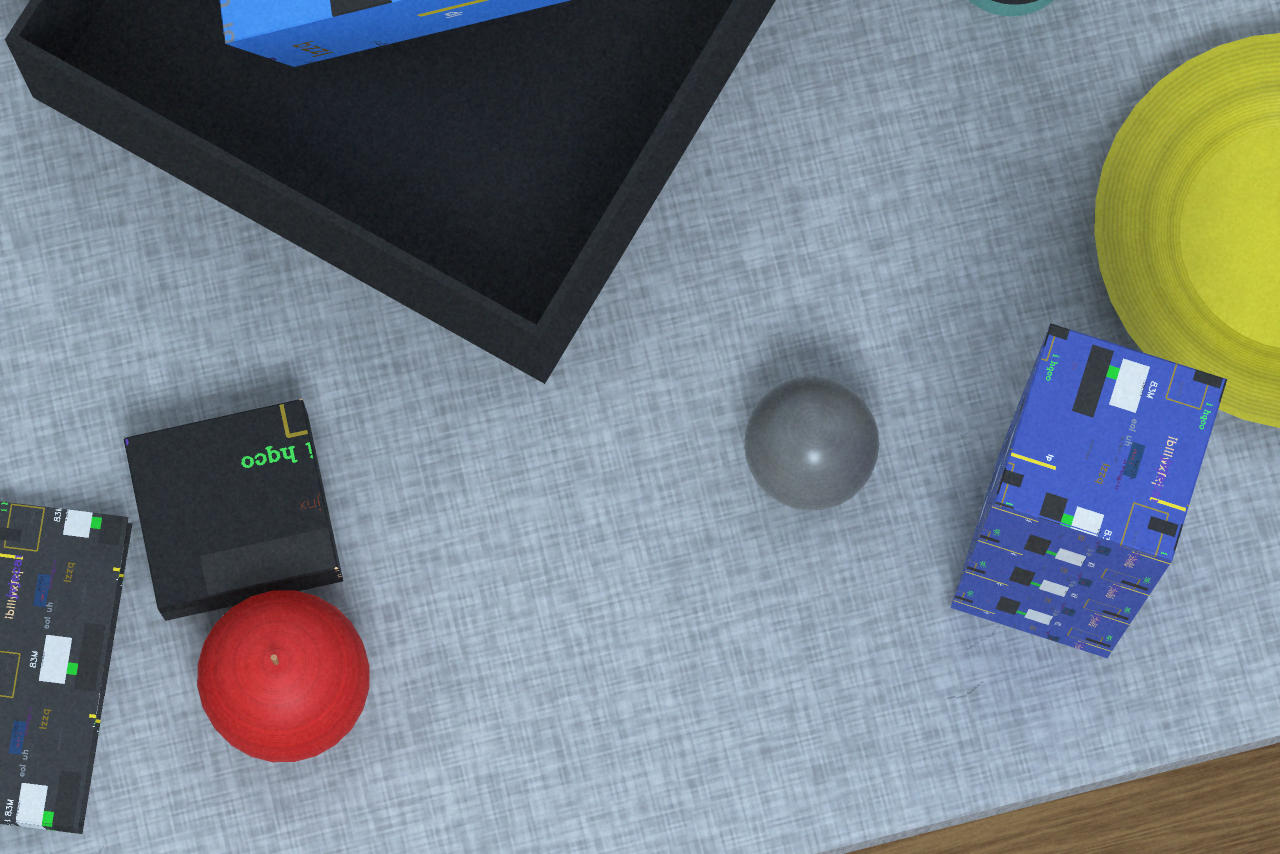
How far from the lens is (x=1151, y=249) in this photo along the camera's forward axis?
5.319 ft

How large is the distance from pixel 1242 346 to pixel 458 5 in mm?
366

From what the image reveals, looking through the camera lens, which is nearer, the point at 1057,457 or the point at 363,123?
the point at 1057,457

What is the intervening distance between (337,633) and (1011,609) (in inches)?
10.96

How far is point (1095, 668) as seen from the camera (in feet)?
5.209

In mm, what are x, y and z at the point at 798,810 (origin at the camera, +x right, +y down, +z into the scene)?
(66, 160, 1573)

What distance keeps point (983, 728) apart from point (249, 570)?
31.5 centimetres

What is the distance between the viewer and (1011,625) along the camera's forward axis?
1.587 m

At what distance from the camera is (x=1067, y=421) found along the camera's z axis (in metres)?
1.404

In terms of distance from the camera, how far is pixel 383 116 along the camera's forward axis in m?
1.644

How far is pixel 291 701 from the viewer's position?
59.90 inches

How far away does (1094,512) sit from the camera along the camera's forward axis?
4.579 ft

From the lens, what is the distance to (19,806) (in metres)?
1.560

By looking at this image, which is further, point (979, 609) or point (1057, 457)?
point (979, 609)

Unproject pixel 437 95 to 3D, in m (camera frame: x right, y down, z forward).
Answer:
(-0.089, -0.145, 1.646)

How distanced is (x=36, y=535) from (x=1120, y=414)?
1.555ft
